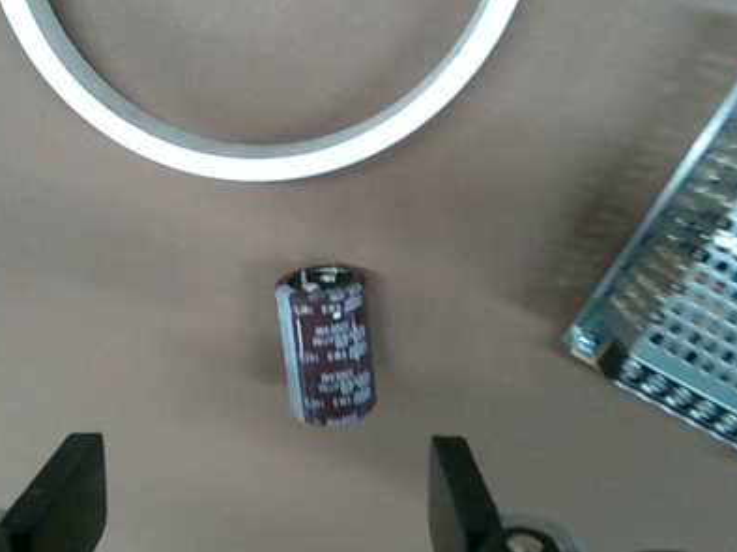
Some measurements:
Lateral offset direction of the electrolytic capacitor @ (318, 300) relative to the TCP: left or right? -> Should be right.
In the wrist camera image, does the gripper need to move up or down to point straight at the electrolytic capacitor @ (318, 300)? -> Needs to go up.
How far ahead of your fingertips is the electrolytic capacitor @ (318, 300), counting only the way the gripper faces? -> 6.7 centimetres from the fingertips.
